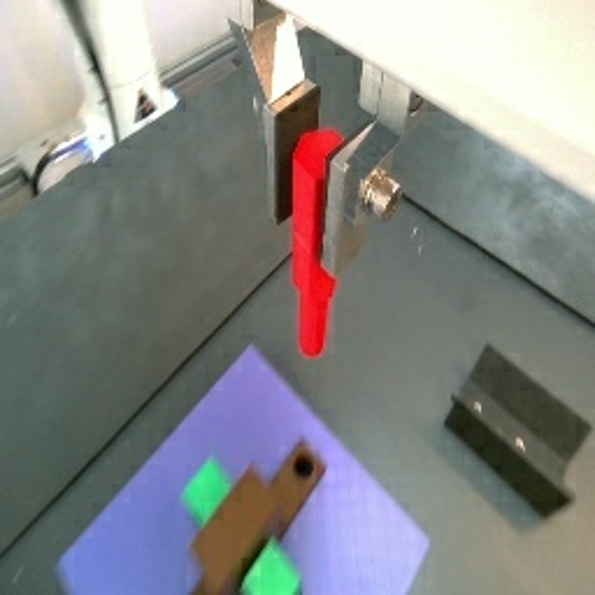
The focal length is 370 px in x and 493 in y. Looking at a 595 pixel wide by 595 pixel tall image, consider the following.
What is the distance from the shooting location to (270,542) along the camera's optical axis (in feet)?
0.863

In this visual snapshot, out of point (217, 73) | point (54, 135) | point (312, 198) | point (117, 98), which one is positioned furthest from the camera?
point (217, 73)

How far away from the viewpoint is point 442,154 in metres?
0.580

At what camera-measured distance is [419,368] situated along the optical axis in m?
0.460

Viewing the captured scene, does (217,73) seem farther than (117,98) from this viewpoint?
Yes

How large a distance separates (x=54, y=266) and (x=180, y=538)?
9.75 inches

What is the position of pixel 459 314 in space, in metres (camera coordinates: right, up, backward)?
(0.232, -0.015, -0.499)

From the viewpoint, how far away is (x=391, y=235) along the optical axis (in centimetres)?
57.5

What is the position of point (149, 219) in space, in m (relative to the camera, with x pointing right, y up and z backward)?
(-0.169, 0.072, -0.435)

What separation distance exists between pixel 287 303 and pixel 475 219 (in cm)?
31.0

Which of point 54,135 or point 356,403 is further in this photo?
point 54,135

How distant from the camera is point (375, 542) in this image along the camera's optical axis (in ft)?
1.032

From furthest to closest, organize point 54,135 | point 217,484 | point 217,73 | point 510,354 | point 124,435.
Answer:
point 217,73
point 54,135
point 510,354
point 124,435
point 217,484

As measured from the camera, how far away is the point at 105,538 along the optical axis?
31.6 cm

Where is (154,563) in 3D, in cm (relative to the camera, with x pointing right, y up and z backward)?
(-11.6, -16.8, -30.7)

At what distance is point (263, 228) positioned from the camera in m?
0.521

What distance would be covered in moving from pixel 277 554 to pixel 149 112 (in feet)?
1.643

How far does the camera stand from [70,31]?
1.527 feet

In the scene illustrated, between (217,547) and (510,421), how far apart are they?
350 mm

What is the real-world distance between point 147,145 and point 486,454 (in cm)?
46.8

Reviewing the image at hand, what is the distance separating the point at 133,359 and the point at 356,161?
387 mm

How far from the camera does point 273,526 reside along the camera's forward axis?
0.272 meters
